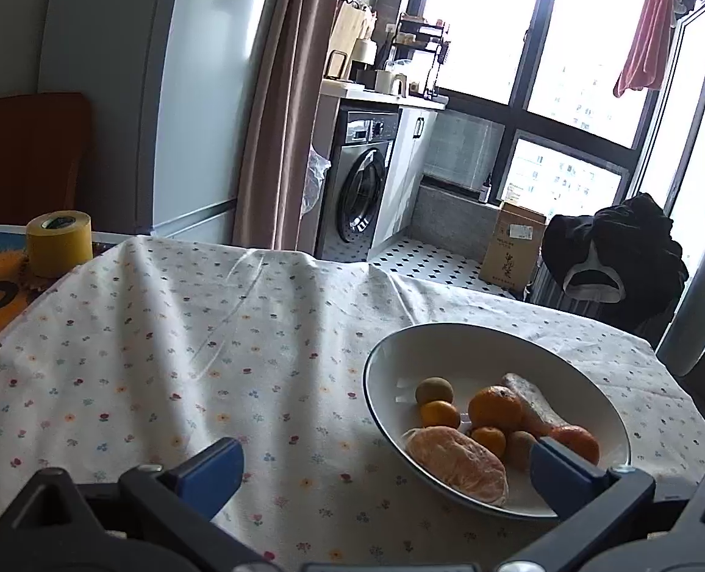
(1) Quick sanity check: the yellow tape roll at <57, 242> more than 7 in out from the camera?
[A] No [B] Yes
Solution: B
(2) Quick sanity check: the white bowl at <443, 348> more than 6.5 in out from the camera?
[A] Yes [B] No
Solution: A
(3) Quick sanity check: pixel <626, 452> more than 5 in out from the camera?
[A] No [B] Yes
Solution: B
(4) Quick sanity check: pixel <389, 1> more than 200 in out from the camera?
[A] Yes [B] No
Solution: B
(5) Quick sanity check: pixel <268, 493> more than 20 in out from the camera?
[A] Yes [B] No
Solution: B
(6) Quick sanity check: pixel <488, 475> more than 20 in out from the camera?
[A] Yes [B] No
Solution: B
